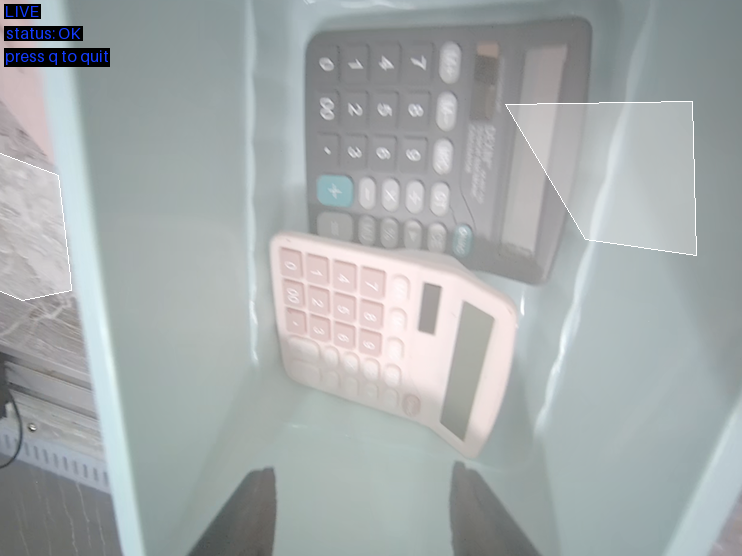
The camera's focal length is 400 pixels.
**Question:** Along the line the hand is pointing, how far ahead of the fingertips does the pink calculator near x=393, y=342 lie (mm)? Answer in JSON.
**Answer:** {"answer_mm": 123}

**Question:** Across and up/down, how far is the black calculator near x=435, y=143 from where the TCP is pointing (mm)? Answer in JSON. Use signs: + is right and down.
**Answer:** {"right_mm": 34, "down_mm": -45}

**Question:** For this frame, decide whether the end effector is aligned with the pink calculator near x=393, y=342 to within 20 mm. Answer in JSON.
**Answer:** {"answer": false}

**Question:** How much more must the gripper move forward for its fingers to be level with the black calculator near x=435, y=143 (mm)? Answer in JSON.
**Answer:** {"answer_mm": 150}

